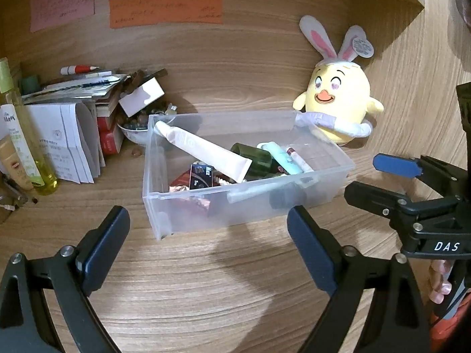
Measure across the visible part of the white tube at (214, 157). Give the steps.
Real size ≈ 13.3 cm
Edges: (158, 132), (246, 172)
Size in the image = √((246 - 158)² + (172 - 132)²) = 97 px
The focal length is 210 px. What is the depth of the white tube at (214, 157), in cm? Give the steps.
Depth = focal length × real size / size in the image = 210 × 13.3 / 97 = 28.8 cm
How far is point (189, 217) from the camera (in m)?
0.207
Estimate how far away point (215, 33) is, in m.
0.344
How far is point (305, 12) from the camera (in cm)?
33.4
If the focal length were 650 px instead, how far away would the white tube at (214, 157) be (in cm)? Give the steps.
Depth = focal length × real size / size in the image = 650 × 13.3 / 97 = 89.1 cm
